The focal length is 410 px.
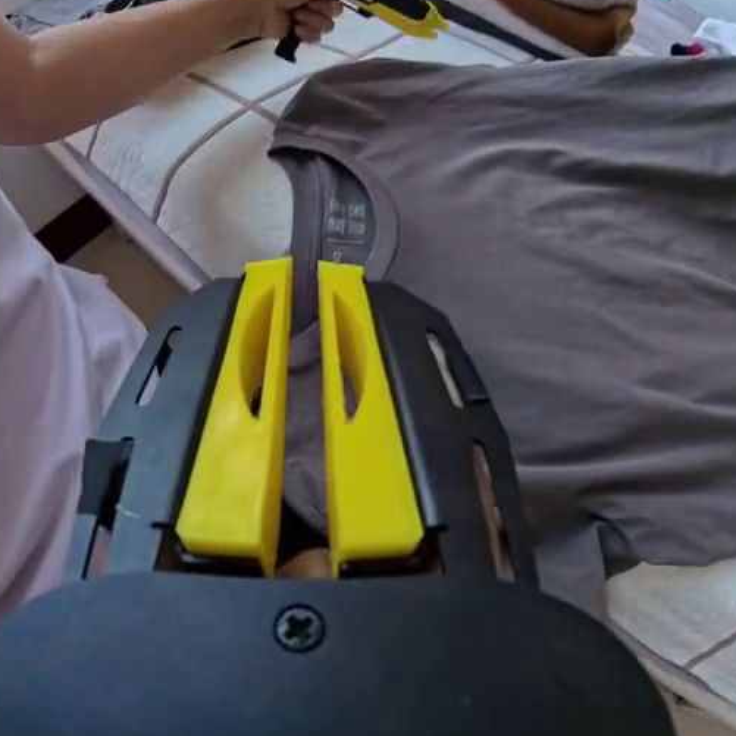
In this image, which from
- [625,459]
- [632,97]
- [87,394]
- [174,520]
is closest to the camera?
[174,520]

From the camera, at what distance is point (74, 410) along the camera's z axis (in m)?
0.22

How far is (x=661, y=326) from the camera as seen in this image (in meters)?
0.35

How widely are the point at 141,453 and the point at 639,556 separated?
1.190 feet

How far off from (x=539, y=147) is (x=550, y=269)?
0.19 metres

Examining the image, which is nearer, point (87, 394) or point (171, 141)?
point (87, 394)

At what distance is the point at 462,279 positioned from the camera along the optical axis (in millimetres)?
353

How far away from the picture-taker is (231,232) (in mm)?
402

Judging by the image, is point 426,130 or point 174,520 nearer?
point 174,520

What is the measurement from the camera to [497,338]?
336mm

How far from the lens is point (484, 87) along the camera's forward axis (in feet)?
1.53

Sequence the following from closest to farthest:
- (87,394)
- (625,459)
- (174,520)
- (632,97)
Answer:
(174,520) < (87,394) < (625,459) < (632,97)

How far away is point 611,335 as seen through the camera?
340mm

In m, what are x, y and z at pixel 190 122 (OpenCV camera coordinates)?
(-0.224, -0.314, 0.435)

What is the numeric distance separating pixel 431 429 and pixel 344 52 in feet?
2.20

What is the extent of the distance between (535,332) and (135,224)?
0.52 metres

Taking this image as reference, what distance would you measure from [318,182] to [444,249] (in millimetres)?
143

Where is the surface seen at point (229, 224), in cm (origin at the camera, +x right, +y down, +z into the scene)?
(-14.5, -15.2, 40.1)

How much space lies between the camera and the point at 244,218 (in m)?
0.40

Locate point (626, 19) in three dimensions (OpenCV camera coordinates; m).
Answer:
(0.504, -0.600, 0.500)

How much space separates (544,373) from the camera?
0.33 meters

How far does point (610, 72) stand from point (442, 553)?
0.60 m
